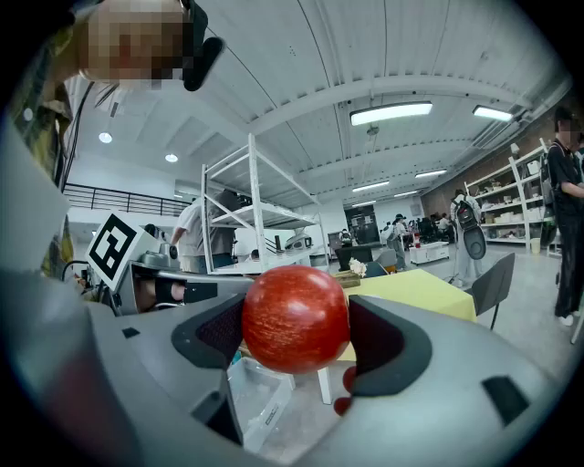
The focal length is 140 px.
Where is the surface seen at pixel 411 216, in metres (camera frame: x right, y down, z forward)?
(4.485, -0.432, 4.486)

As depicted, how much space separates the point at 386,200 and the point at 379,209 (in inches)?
18.63

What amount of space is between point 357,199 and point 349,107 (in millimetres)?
4087

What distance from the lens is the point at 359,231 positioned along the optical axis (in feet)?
17.621

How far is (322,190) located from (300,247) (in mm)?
3613

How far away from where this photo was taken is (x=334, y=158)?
2.984 meters

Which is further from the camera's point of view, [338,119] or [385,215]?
[385,215]

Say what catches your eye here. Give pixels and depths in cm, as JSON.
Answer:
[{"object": "apple", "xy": [295, 317], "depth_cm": 6.1}]

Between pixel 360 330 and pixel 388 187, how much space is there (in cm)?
596.5

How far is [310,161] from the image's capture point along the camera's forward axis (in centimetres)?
303.1

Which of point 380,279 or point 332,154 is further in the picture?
point 332,154

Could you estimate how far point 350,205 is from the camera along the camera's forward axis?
5399 millimetres

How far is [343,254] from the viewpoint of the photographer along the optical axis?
1752mm

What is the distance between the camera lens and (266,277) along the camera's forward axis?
8.1 cm

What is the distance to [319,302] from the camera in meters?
0.067

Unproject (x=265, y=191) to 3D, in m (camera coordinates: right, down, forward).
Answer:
(-0.396, -0.472, 1.717)

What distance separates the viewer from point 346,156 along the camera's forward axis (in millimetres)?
2937

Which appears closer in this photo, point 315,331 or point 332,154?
point 315,331
